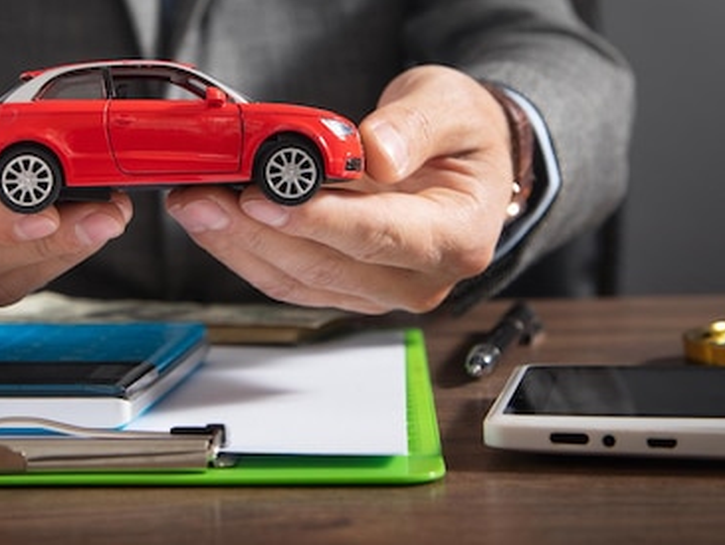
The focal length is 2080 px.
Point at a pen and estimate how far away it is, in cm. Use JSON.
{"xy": [502, 339], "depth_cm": 70.3}
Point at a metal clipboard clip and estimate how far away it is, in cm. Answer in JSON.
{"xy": [10, 450], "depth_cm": 54.2}
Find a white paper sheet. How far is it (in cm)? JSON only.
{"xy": [218, 391], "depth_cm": 63.6}
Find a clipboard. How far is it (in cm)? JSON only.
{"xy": [230, 472], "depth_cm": 53.7}
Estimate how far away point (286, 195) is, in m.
0.579
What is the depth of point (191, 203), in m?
0.584
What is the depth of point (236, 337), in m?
0.735
